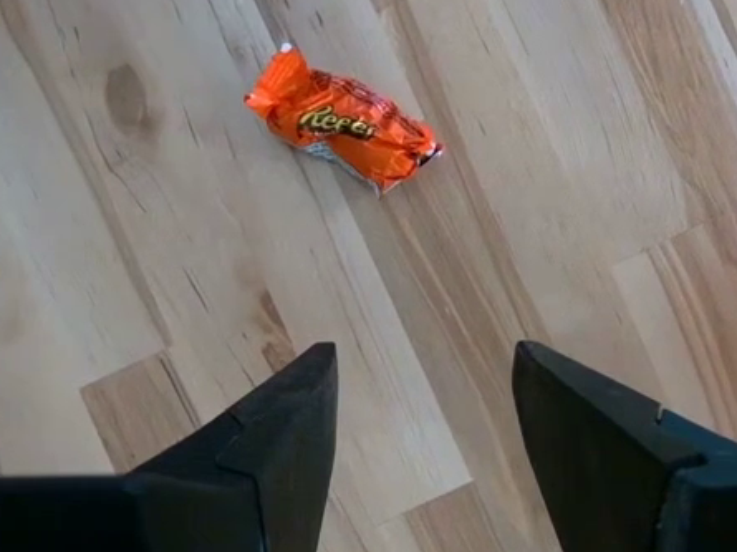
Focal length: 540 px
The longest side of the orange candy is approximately 3 in.
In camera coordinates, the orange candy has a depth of 8 in.
